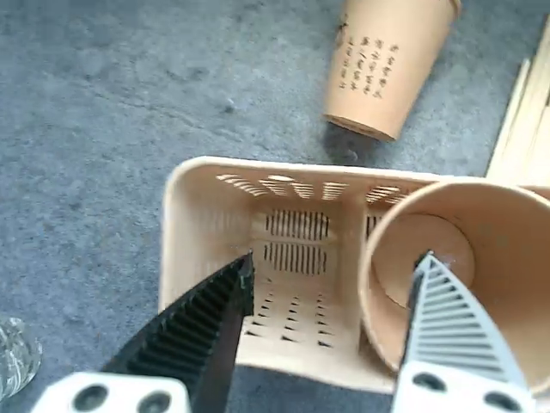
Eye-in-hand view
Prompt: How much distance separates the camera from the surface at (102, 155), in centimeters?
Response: About 31.6 cm.

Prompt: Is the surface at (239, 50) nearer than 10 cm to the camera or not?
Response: No.

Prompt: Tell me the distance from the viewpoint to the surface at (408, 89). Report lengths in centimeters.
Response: Close to 24.7 cm.

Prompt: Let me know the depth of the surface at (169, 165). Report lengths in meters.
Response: 0.309 m from the camera.

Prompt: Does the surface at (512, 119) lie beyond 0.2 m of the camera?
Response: Yes.

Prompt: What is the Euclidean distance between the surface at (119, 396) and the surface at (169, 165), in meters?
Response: Close to 0.252 m.

